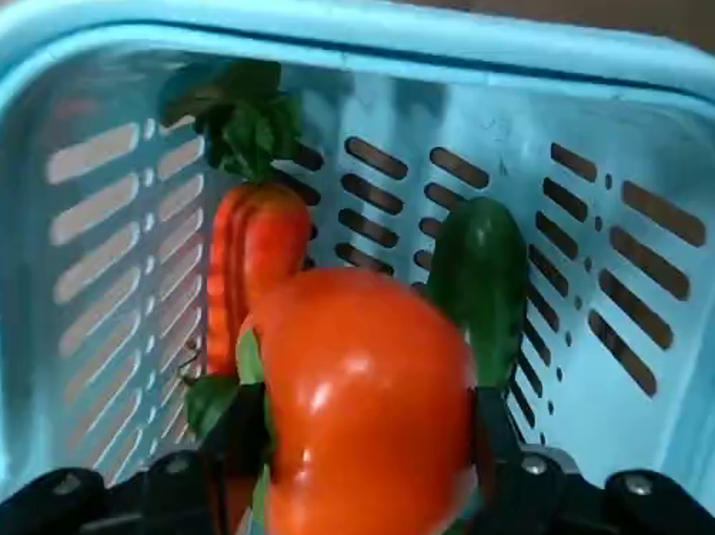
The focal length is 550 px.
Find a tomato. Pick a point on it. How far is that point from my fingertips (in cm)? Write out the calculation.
Where the fingertips would meet: pixel (372, 405), depth ≈ 15.6 cm
Tomato: pixel (367, 370), depth ≈ 13.2 cm
Forward = object depth − fingertip depth = 13.2 − 15.6 = -2.4 cm
Right of the fingertips ≈ 0.0 cm
Down from the fingertips ≈ -1.7 cm
Distance = √(forward² + right² + down²) = √((-2.4)² + 0.0² + (-1.7)²) = 2.9 cm
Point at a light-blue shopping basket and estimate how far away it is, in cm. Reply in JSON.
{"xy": [662, 181], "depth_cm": 16.7}
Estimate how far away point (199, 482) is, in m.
0.100
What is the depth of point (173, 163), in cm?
20.7
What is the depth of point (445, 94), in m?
0.259
